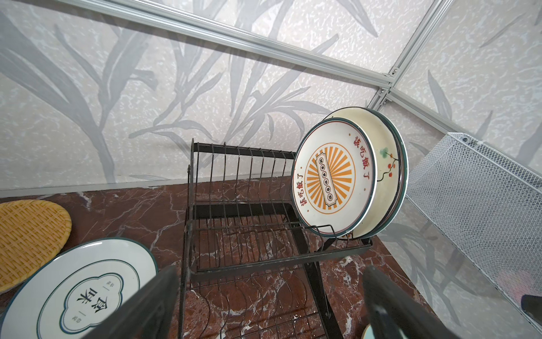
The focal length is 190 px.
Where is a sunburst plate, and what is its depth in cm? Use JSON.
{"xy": [330, 181], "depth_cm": 31.7}
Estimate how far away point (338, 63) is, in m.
0.501
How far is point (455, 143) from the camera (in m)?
0.492
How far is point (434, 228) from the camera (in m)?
0.572
